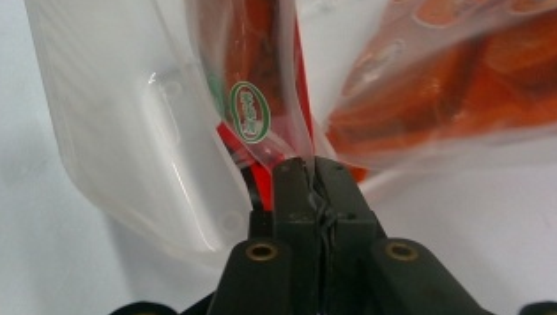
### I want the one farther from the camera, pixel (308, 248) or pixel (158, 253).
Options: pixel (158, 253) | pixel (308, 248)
pixel (158, 253)

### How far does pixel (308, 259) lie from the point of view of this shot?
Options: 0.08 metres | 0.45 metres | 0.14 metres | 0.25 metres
0.08 metres

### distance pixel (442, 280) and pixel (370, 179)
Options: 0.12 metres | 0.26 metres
0.12 metres

